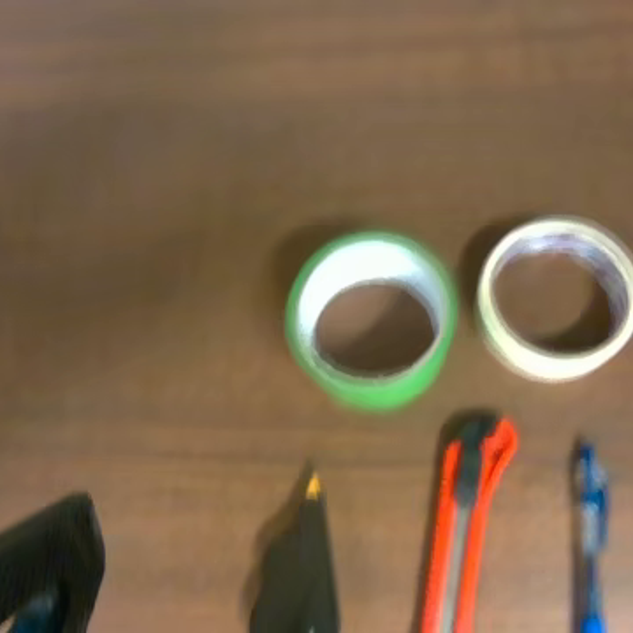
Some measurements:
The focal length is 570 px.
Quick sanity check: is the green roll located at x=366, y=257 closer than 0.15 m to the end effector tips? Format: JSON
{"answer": false}
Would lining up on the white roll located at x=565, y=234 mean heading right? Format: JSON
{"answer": true}
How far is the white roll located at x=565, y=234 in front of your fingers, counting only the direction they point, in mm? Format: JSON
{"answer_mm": 264}
